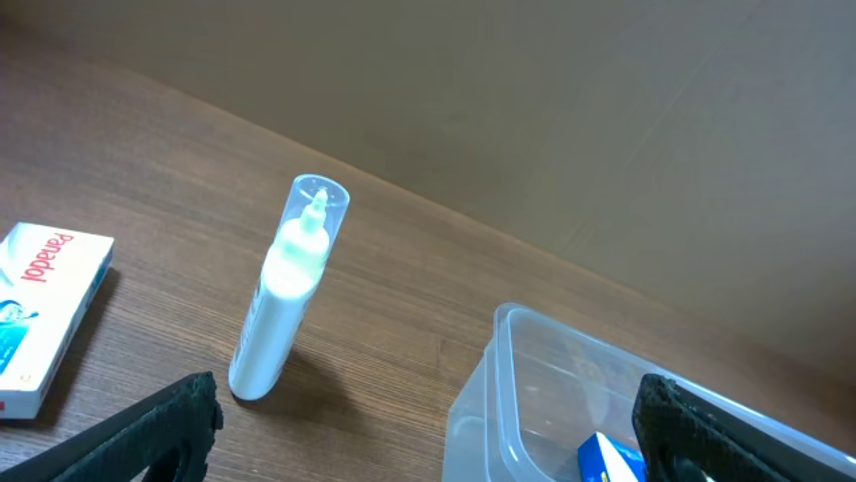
Operator: On which side, left or right, of the fingers is the container at x=549, y=394?
Robot: right
Operator: What lateral offset separates the bottle at x=316, y=205 from the gripper's fingertips (centimeters)?
Robot: left: 5.7 centimeters
Operator: How far to go forward till I'm level with the white box at x=55, y=260 (centimeters)?
Robot: about 14.6 centimeters
Operator: Does the end effector need a leftward or rightward shift to align with the white box at x=55, y=260?
Robot: left
Operator: Does the TCP fall short of the bottle at x=316, y=205 after 5.7 centimeters along its heading?
Robot: yes
